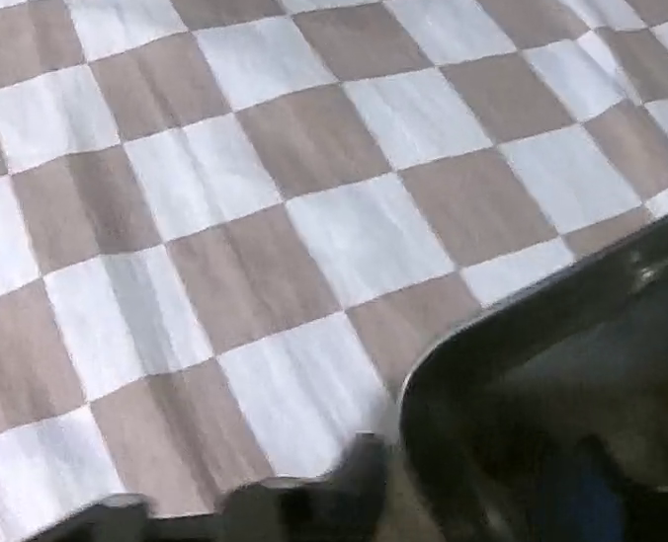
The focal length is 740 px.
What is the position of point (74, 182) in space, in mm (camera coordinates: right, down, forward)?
(-82, -27, 219)

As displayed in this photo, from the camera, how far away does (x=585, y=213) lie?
0.237m

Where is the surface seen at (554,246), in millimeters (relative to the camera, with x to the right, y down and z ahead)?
(70, -8, 229)

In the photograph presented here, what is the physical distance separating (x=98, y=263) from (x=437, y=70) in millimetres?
137

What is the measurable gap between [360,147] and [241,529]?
16.7cm

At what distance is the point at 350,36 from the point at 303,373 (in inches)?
5.18

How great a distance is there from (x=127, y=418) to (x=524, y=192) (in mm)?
143

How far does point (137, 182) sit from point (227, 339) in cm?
5.9

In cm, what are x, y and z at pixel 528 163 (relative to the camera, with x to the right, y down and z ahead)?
(6.6, -3.7, 24.4)

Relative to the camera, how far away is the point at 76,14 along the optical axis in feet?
0.833

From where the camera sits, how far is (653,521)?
0.083 metres

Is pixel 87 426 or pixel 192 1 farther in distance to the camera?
pixel 192 1

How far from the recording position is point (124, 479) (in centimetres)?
17.7

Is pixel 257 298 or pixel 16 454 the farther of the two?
pixel 257 298

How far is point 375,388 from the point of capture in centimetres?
19.8

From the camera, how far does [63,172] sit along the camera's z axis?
22.1cm

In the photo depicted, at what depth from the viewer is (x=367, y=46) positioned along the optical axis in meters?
0.261

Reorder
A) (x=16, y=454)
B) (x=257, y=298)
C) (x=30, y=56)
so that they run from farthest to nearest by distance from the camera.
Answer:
(x=30, y=56), (x=257, y=298), (x=16, y=454)

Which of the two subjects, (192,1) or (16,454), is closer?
(16,454)

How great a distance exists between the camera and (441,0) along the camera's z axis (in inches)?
11.03

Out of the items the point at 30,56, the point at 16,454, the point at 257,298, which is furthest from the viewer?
the point at 30,56

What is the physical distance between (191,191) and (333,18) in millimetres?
93

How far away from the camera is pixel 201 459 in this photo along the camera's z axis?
0.183 m
